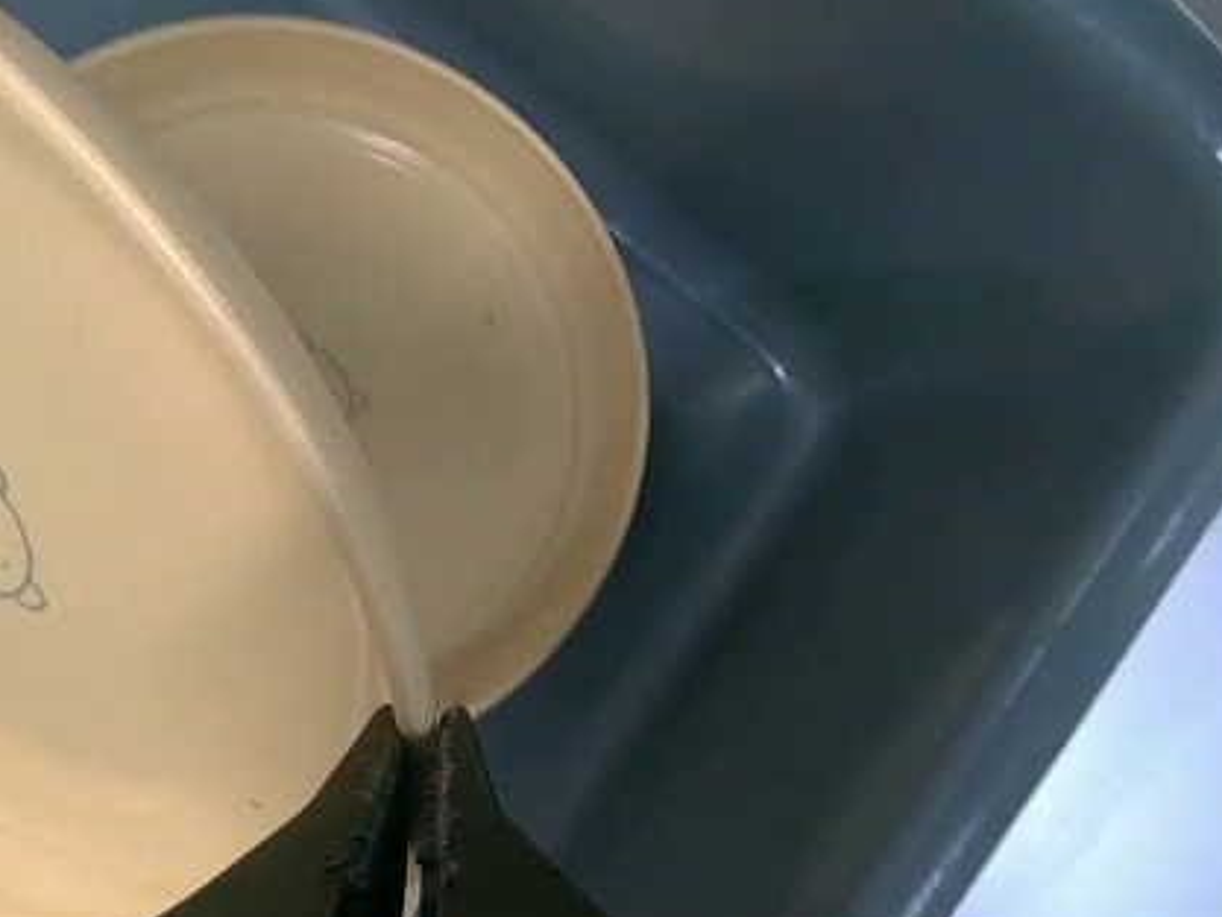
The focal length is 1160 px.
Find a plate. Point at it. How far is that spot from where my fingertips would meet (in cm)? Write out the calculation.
Where the fingertips would meet: pixel (419, 723), depth ≈ 14.9 cm
Plate: pixel (429, 247), depth ≈ 31.4 cm
Forward = object depth − fingertip depth = 31.4 − 14.9 = 16.5 cm
Right of the fingertips ≈ -0.4 cm
Down from the fingertips ≈ -11.1 cm
Straight-line distance = √(forward² + right² + down²) = √(16.5² + (-0.4)² + (-11.1)²) = 19.9 cm
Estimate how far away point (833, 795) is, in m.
0.24
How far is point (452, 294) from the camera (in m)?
0.32
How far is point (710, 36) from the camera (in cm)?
26.7
